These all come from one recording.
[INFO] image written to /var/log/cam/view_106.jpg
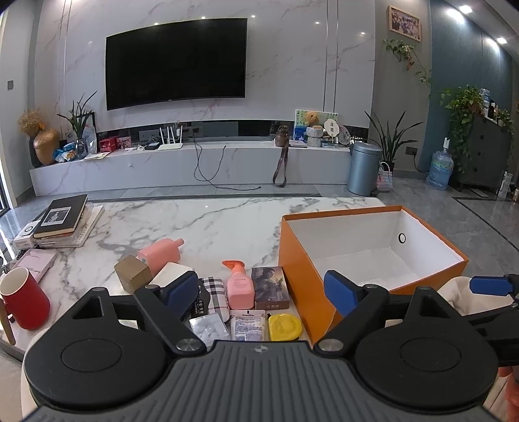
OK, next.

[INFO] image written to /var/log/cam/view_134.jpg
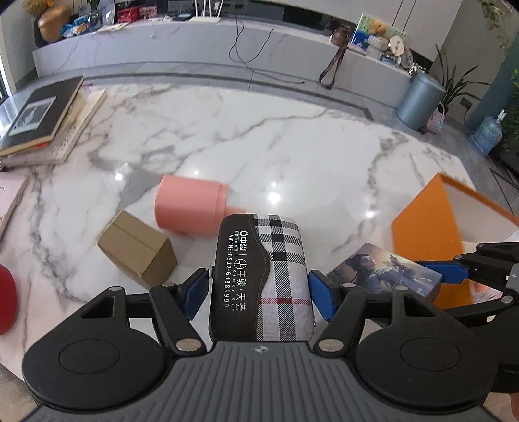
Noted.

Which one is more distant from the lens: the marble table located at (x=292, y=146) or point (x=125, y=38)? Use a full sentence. Given the marble table located at (x=292, y=146) and point (x=125, y=38), the farther one from the lens is point (x=125, y=38).
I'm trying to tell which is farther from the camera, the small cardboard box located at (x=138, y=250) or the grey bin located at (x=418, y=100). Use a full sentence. Measured from the camera, the farther of the small cardboard box located at (x=138, y=250) and the grey bin located at (x=418, y=100) is the grey bin.
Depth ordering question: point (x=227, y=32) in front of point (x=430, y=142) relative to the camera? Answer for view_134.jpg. yep
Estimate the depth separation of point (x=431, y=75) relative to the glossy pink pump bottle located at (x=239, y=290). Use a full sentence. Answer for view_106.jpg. The camera's distance to point (x=431, y=75) is greater than its distance to the glossy pink pump bottle located at (x=239, y=290) by 1.36 metres.
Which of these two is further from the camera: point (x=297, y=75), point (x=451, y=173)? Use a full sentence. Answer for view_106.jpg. Of point (x=297, y=75) and point (x=451, y=173), the camera is farther from point (x=451, y=173).
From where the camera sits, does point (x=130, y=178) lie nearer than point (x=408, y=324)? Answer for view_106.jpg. nope
